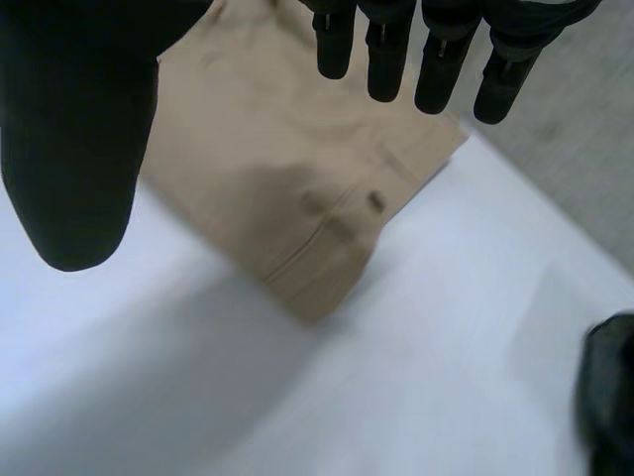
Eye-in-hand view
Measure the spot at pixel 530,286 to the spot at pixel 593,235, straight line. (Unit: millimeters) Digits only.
277
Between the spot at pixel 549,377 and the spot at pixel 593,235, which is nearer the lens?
spot at pixel 549,377
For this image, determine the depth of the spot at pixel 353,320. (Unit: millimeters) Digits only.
253
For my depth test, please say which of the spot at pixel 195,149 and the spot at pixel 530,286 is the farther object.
spot at pixel 530,286
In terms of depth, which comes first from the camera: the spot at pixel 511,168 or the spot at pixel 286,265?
spot at pixel 286,265
